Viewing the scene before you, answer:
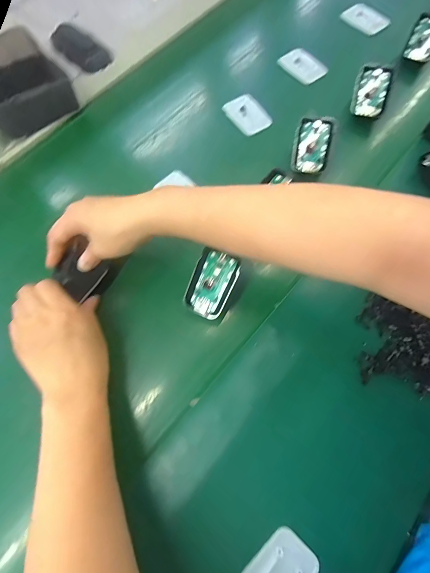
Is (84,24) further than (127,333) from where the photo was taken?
Yes

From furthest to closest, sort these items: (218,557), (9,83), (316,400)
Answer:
(9,83)
(316,400)
(218,557)

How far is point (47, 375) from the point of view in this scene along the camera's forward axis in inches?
10.70

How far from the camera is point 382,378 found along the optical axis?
0.31 meters

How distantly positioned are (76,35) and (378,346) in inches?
24.15

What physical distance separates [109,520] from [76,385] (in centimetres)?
10.3

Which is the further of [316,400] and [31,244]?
[31,244]

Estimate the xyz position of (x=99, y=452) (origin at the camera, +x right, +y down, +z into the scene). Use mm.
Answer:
(-91, 132, 248)

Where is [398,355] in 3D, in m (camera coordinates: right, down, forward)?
(0.183, 0.069, 0.312)

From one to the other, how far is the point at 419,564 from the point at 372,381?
0.14 metres

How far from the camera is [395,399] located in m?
0.30

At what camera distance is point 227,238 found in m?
0.26

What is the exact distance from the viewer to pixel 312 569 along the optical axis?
0.836ft

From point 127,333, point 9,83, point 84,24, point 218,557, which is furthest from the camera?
point 84,24

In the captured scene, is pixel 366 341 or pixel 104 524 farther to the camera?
pixel 366 341

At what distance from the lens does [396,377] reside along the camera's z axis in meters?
0.31

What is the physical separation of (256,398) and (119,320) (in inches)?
6.67

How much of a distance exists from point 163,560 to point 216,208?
0.29 m

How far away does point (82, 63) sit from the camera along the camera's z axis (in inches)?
19.40

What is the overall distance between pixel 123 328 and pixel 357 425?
0.26 meters

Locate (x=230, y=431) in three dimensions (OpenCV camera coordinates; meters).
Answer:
(0.015, 0.139, 0.300)

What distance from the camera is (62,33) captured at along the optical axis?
19.37 inches

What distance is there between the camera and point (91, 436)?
248 millimetres
